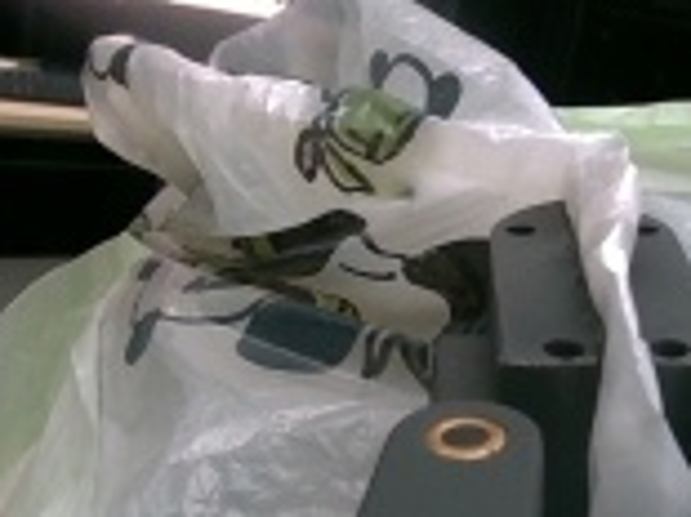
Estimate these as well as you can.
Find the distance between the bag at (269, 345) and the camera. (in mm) 149 mm
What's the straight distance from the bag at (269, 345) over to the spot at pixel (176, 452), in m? 0.026 m
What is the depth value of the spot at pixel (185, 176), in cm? 17.0 cm
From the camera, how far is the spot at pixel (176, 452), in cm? 12.7 cm
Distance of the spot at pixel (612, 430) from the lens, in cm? 7.8 cm
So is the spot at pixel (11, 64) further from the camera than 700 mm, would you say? Yep
